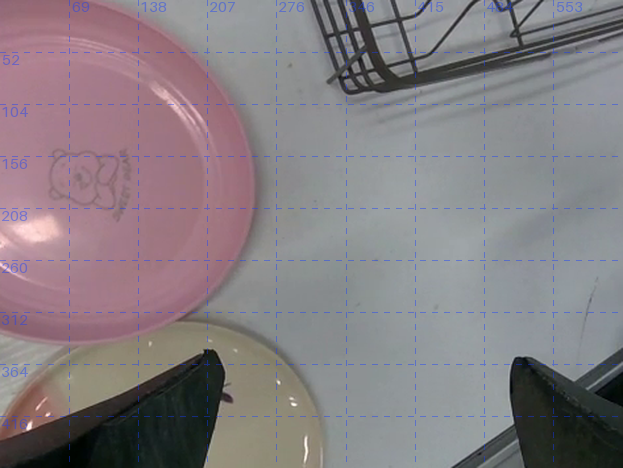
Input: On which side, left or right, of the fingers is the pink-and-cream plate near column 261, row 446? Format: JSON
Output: {"answer": "left"}
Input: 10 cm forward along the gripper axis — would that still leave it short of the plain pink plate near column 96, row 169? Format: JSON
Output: {"answer": true}
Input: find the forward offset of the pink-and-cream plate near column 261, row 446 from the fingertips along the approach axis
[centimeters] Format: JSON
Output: {"answer_cm": 7}
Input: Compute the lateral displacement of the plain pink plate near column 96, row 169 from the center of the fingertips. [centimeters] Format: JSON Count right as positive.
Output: {"right_cm": -18}
